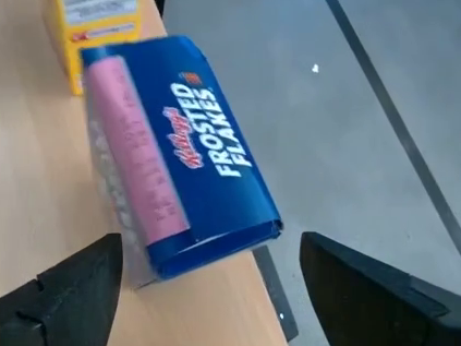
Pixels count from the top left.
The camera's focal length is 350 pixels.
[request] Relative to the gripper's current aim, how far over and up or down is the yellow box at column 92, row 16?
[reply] 0.054 meters to the left and 0.072 meters up
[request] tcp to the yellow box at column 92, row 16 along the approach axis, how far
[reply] 0.093 meters
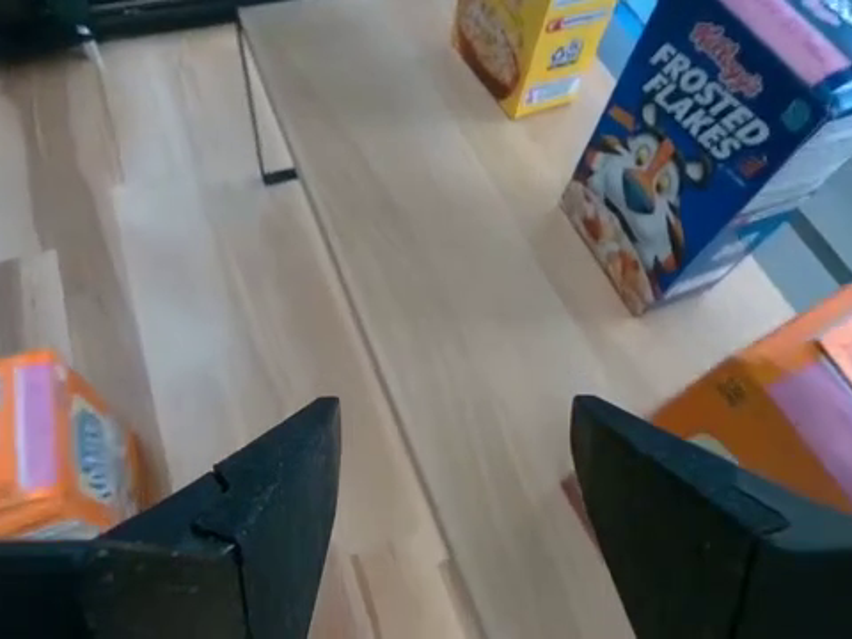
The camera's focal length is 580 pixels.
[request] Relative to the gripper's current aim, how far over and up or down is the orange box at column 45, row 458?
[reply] 0.156 meters to the left and 0.076 meters down
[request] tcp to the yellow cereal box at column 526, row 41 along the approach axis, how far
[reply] 0.212 meters
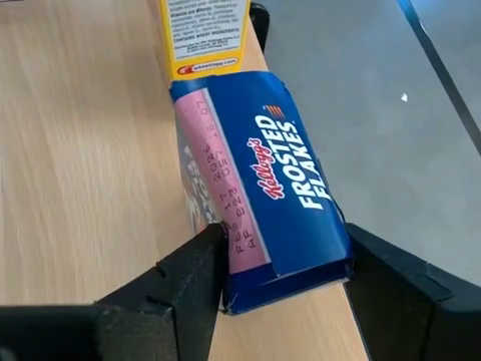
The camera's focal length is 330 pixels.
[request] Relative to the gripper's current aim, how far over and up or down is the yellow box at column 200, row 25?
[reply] 0.036 meters to the left and 0.071 meters up
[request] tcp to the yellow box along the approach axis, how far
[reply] 0.075 meters
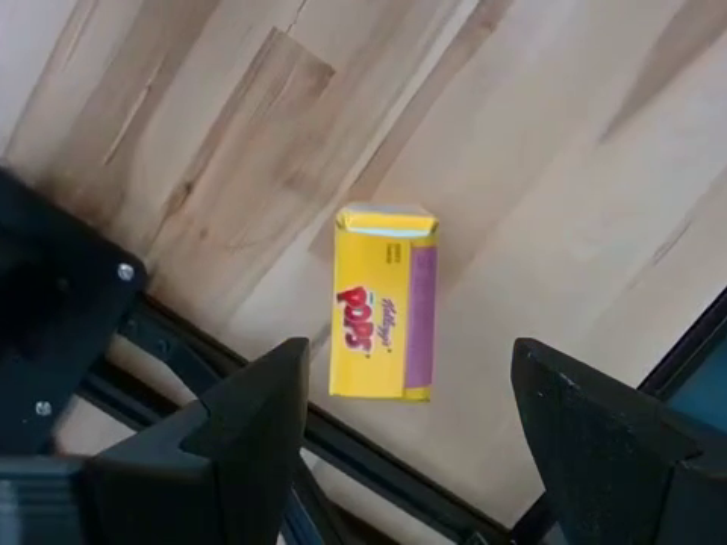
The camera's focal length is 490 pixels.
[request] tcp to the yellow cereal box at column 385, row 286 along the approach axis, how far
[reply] 0.071 meters
